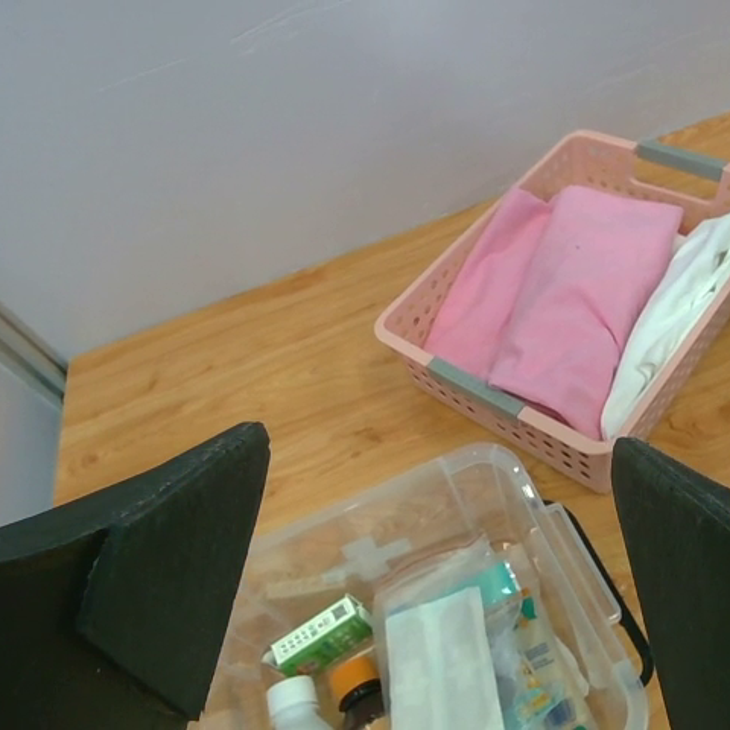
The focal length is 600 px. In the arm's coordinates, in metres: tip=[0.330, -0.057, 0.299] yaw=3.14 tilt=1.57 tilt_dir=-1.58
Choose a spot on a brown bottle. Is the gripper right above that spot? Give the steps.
Brown bottle: pixel (355, 680)
Where the gripper would land: (526, 667)
Error right in the picture ≈ -0.104 m
Error up in the picture ≈ 0.003 m
Picture right, in the arm's axes = (cos(yaw), sin(yaw)) = (cos(3.14), sin(3.14)) = (-1.000, 0.002)
Picture up, in the arm's axes = (-sin(yaw), cos(yaw)) = (-0.002, -1.000)
Move = error right × picture right + error up × picture up = -0.104 × (-1.000, 0.002) + 0.003 × (-0.002, -1.000) = (0.104, -0.003) m
Target = tip + move = (0.330, -0.057) + (0.104, -0.003) = (0.434, -0.060) m
Distance to move = √(0.104² + (-0.003)²) = 0.104 m
Lined up (within 0.02 m)? 0.104 ≥ 0.02, so no
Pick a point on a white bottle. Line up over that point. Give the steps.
White bottle: pixel (294, 700)
Where the gripper would land: (526, 667)
Error right in the picture ≈ -0.140 m
Error up in the picture ≈ -0.008 m
Picture right, in the arm's axes = (cos(yaw), sin(yaw)) = (cos(3.14), sin(3.14)) = (-1.000, 0.002)
Picture up, in the arm's axes = (-sin(yaw), cos(yaw)) = (-0.002, -1.000)
Move = error right × picture right + error up × picture up = -0.140 × (-1.000, 0.002) + (-0.008) × (-0.002, -1.000) = (0.140, 0.008) m
Target = tip + move = (0.330, -0.057) + (0.140, 0.008) = (0.470, -0.049) m
Distance to move = √(0.140² + 0.008²) = 0.140 m
Already lined up (within 0.02 m)? 0.140 ≥ 0.02, so no
